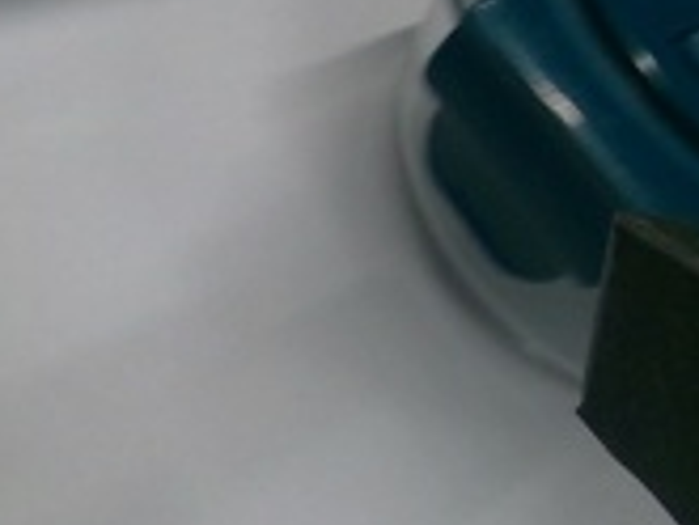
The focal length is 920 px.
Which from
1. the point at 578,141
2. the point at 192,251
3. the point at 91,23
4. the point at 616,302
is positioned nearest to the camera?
the point at 616,302

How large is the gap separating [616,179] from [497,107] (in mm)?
22

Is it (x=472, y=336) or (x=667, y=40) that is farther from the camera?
(x=472, y=336)

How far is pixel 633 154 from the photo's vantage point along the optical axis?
0.15m

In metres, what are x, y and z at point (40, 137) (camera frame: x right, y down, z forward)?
(-0.067, -0.027, 0.192)

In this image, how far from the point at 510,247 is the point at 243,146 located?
0.239 feet

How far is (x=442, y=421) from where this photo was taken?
0.647 ft

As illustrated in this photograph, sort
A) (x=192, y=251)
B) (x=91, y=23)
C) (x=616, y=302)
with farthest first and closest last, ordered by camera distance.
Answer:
(x=91, y=23) > (x=192, y=251) > (x=616, y=302)

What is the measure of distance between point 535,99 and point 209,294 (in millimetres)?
76

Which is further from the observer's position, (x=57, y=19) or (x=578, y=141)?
(x=57, y=19)

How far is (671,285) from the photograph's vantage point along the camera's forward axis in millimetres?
98

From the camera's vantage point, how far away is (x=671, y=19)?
0.568 ft

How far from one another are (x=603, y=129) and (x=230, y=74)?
0.10 m

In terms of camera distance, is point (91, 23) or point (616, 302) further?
point (91, 23)

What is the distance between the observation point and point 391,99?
0.801 ft

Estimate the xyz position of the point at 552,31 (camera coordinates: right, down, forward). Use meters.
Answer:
(0.033, -0.038, 0.161)

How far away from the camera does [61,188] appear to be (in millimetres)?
188

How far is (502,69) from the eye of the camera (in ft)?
0.51

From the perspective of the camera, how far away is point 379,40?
0.838 ft

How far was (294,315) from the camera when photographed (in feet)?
0.64

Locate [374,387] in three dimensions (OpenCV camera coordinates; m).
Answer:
(0.005, 0.026, 0.195)

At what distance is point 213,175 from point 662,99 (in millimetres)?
94
